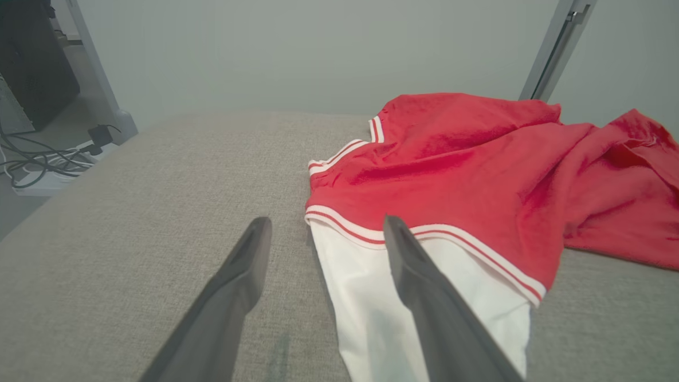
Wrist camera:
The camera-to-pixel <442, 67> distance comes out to 60 centimetres.
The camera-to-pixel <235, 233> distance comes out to 20 centimetres.
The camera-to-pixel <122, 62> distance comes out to 60 centimetres.
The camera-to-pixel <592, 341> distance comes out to 15 centimetres.
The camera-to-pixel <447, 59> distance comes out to 59 centimetres.
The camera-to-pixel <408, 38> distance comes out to 57 centimetres.
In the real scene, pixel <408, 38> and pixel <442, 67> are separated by 9 centimetres, point to point.
